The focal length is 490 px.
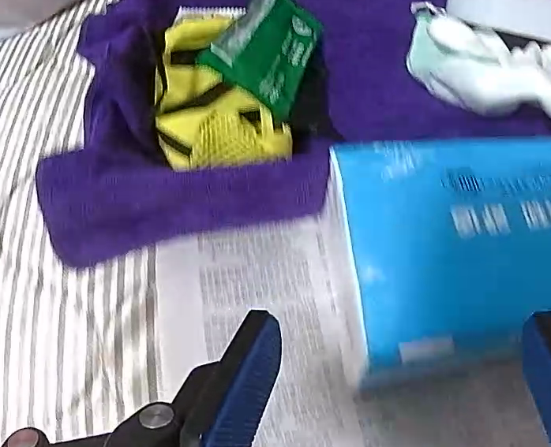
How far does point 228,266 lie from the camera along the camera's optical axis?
0.746ft

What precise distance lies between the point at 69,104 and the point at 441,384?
10.78 inches

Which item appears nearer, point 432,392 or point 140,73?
point 432,392

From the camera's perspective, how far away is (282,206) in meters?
0.228

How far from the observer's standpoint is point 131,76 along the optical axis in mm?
241

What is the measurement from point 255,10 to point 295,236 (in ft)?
0.448

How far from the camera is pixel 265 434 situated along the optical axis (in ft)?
0.604

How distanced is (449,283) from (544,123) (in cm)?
16.4

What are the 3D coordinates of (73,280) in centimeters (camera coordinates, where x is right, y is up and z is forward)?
(-10.2, -2.9, 22.8)

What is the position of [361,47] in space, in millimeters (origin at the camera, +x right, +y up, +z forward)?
(54, 116, 301)

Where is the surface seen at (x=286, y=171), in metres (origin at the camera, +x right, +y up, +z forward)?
(0.004, 0.023, 0.212)

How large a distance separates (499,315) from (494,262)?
0.77 inches

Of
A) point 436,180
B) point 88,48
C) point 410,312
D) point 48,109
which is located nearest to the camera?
point 410,312

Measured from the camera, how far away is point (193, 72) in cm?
26.8

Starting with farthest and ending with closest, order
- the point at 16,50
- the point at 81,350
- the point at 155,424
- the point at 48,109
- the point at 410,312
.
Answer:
the point at 16,50
the point at 48,109
the point at 81,350
the point at 410,312
the point at 155,424

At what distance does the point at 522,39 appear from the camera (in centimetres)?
25.9

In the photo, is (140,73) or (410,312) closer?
(410,312)

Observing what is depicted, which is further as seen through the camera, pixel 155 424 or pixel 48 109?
pixel 48 109

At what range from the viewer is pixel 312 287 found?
0.219 metres

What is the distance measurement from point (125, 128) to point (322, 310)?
0.133 m

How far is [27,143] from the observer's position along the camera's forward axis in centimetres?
27.9

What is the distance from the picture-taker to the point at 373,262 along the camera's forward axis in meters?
0.159

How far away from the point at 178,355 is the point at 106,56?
15.1 centimetres
